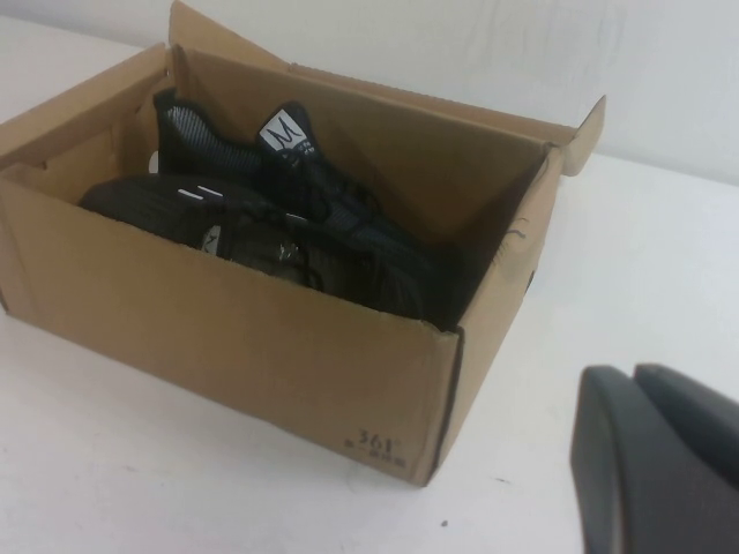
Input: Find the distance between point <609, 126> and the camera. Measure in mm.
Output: 695 millimeters
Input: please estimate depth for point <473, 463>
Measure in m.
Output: 0.407 meters
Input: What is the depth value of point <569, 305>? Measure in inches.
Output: 20.6 inches
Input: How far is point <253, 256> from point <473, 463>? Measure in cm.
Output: 17.9 centimeters
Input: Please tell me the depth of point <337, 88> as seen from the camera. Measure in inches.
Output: 19.9 inches
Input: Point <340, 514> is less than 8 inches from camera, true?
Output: No
